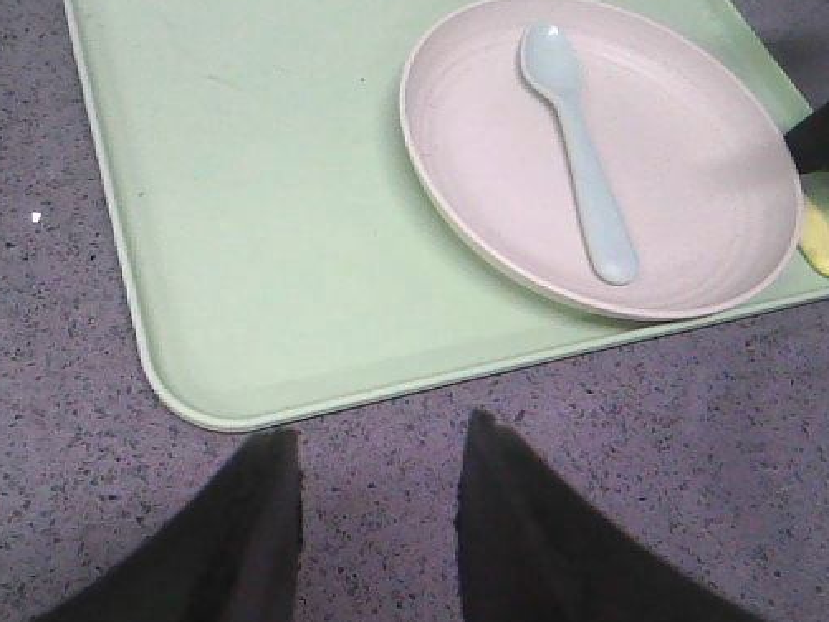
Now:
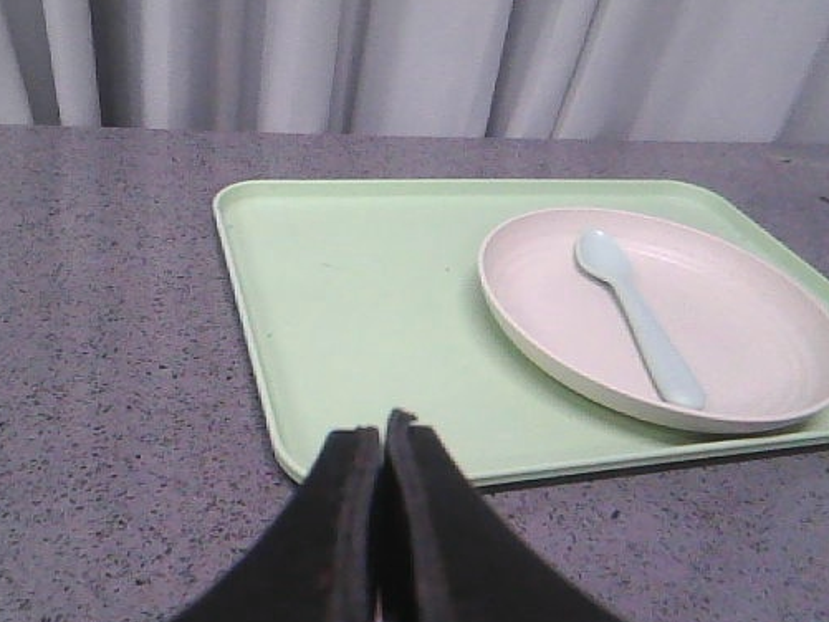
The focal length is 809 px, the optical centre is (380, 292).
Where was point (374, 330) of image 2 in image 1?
[270, 178]
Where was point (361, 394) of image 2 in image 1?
[253, 281]
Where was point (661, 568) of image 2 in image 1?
hidden
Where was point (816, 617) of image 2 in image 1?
[704, 525]
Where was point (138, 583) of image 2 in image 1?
out of view
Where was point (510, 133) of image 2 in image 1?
out of view
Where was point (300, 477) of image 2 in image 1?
[175, 411]
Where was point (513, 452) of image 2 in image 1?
[420, 345]
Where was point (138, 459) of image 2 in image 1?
out of view
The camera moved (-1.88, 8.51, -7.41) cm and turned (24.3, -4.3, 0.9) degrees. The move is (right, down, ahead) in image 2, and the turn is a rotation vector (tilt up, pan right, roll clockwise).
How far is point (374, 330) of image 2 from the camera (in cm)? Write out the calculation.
Match in image 1: (270, 178)
Lens distortion: small
With the camera's turn undone = (270, 178) rotated by (-24.3, 4.3, -0.9) degrees = (331, 529)
Shift in y = 529 - 330 = 199 px
Pixels from centre = 529 - 292 = 237 px
Depth = (focal length · move down - pixels from centre · move ahead) / shift = (809 · 8.51 - 237 · (-7.41)) / 199 = (6884.59 - (-1756.17)) / 199 = 8640.76 / 199 = 43.4 cm
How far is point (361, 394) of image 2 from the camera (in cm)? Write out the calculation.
Match in image 1: (253, 281)
Lens distortion: small
With the camera's turn undone = (253, 281) rotated by (-24.3, 4.3, -0.9) degrees = (310, 644)
Shift in y = 644 - 394 = 250 px
Pixels from centre = 644 - 292 = 352 px
Depth = (focal length · move down - pixels from centre · move ahead) / shift = (809 · 8.51 - 352 · (-7.41)) / 250 = (6884.59 - (-2608.32)) / 250 = 9492.91 / 250 = 38.0 cm
